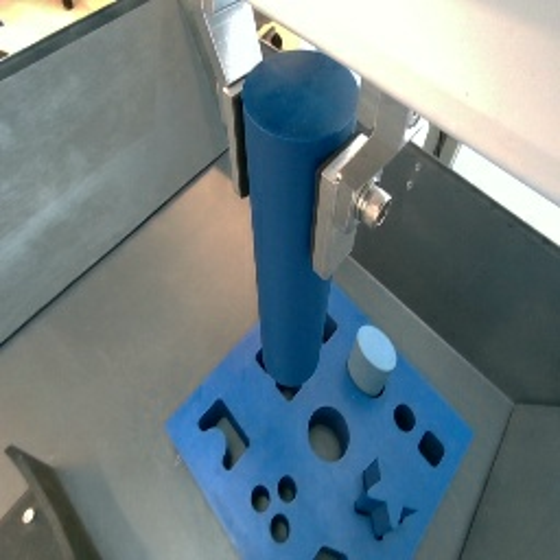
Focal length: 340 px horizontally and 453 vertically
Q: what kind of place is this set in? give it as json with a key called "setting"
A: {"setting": "a grey bin or tray with sloped sides"}
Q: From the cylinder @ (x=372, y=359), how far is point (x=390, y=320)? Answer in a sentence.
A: distance from the cylinder @ (x=372, y=359) to point (x=390, y=320) is roughly 0.148 m
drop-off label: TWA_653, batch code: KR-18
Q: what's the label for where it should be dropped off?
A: the drop-off label is TWA_653.
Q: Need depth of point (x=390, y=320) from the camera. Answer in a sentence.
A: The camera sees point (x=390, y=320) at a depth of 0.466 m.
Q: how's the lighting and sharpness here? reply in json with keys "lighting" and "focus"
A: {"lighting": "fairly bright, with light coming in from the top", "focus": "mostly clear but a bit soft"}
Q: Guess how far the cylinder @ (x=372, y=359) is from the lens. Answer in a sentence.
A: From where the picture was taken, the cylinder @ (x=372, y=359) is about 0.332 m away.
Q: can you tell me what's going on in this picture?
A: a metal gripper is holding a dark blue cylinder above a blue board with different shaped holes cut in it, and a smaller light blue cylinder is standing on the board.
